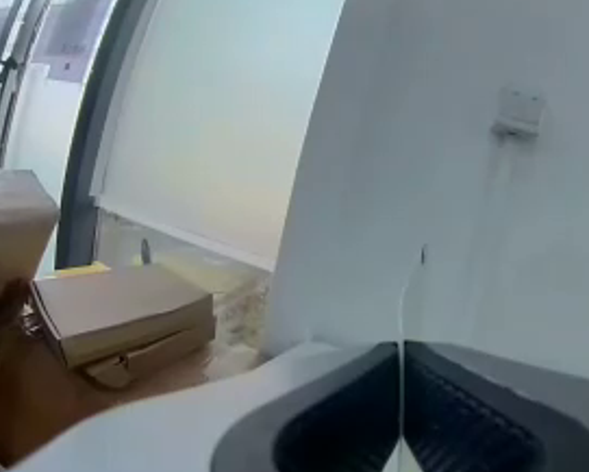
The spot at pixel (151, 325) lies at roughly fifty-one centimetres from the camera.
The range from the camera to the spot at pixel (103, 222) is one hundred thirty-one centimetres.
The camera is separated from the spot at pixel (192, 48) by one hundred nine centimetres.
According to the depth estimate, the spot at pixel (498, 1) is forty-four centimetres from the camera.
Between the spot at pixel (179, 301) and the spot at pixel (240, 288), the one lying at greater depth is the spot at pixel (240, 288).
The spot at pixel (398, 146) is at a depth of fifty-five centimetres.
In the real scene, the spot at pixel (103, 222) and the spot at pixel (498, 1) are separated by one hundred forty-nine centimetres, point to point.
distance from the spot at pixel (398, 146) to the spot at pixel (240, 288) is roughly seventy-one centimetres
